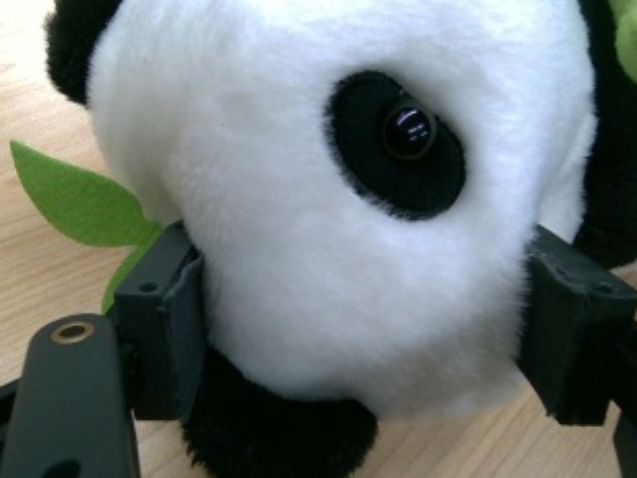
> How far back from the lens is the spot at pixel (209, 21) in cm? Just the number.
8.1
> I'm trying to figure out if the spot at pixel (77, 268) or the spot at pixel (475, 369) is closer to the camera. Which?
spot at pixel (475, 369)
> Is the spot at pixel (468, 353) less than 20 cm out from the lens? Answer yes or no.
Yes
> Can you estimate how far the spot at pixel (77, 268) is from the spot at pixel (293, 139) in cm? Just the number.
9.7
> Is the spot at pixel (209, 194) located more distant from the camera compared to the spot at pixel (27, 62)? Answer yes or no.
No
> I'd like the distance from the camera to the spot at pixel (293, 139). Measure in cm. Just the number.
8.1
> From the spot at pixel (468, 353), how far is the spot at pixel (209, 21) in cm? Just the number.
7.9
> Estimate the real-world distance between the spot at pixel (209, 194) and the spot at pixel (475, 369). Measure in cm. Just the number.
6.2
